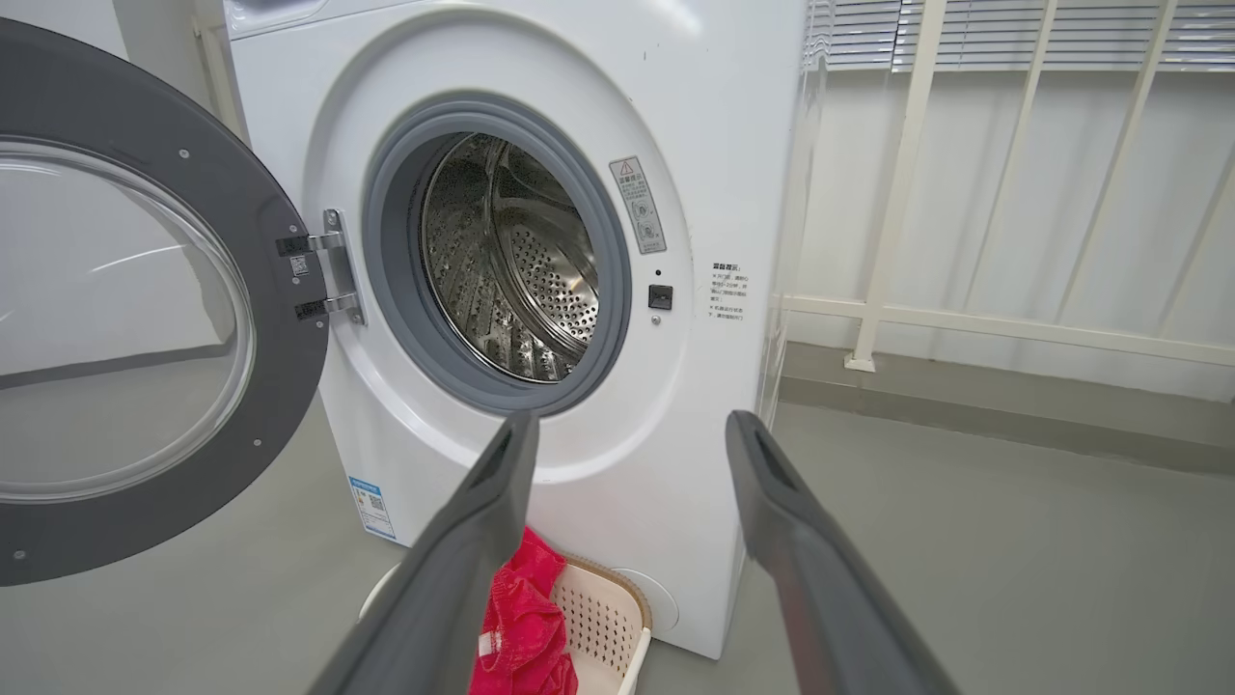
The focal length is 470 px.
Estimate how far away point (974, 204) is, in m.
1.203
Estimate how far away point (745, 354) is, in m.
0.446
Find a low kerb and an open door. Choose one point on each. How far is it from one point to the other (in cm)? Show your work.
Low kerb: pixel (966, 414), depth ≈ 118.4 cm
Open door: pixel (280, 385), depth ≈ 58.3 cm
Offset across the image ≈ 131.7 cm
Depth offset = 118.4 - 58.3 = 60.1 cm
Total distance = √(offset across the image² + depth offset²) = √(131.7² + 60.1²) = 144.8 cm
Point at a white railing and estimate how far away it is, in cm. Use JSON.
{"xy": [1012, 323], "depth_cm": 120.4}
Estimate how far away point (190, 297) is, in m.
0.484
